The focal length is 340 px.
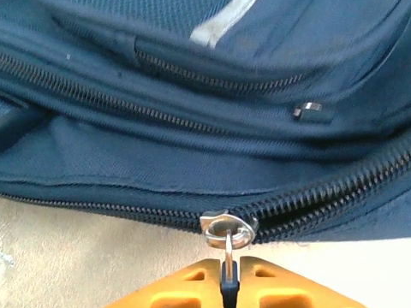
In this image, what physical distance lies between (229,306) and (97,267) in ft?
0.330

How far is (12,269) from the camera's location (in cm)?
15.4

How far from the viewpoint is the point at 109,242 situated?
0.156 meters

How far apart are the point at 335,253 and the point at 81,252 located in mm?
114

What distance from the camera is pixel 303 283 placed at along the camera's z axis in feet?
0.240

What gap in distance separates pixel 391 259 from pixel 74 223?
0.480ft

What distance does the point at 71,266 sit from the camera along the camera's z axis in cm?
15.3

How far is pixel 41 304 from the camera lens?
0.482 ft

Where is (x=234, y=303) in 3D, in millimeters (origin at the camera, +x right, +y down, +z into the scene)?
(6, 31, 68)

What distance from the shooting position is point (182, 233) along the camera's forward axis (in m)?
0.156

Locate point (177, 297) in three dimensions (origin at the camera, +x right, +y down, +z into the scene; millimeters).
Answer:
(-6, 31, 72)

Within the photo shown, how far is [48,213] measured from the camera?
0.164 meters

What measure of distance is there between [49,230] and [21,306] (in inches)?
1.29

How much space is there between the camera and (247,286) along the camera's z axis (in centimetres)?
7.4

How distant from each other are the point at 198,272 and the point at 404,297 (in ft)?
0.354

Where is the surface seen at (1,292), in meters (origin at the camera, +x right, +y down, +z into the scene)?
(-0.088, 0.060, 0.150)

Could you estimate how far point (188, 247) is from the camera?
0.153 metres
